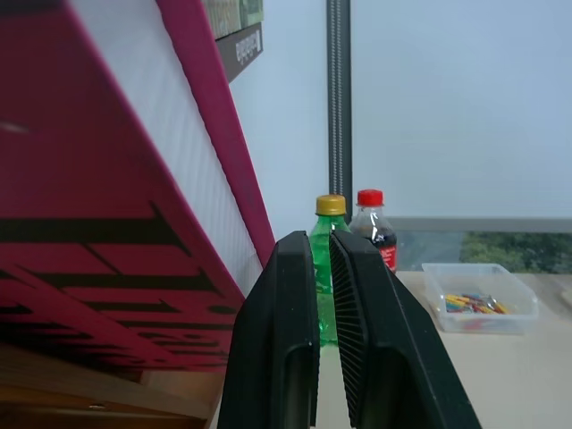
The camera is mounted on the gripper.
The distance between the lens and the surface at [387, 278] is 7.0 centimeters.
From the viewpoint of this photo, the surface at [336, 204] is 38.2 centimeters away.
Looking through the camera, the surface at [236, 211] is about 9.3 centimeters away.
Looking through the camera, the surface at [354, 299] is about 6.6 centimeters away.
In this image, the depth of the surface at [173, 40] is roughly 6.5 centimeters.
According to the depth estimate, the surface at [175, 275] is 8.5 centimeters from the camera.
